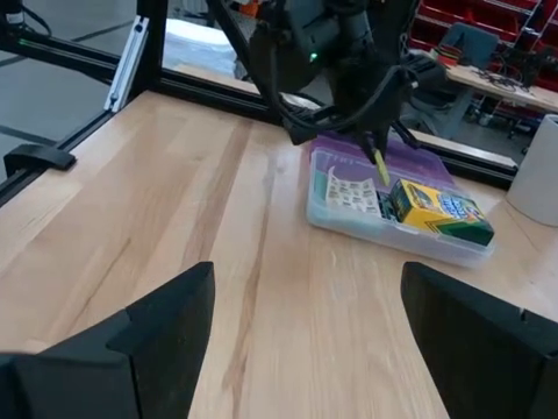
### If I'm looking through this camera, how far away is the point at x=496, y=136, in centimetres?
That's 376 centimetres.

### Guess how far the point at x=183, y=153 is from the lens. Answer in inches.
19 inches or so.

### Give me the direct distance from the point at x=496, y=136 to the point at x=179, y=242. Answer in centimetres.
Around 416 centimetres.

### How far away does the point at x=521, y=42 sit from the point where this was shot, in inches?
The camera is 149 inches from the point at x=521, y=42.

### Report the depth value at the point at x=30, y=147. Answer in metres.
It's roughly 0.38 metres from the lens.

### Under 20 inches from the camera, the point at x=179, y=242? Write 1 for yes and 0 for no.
1

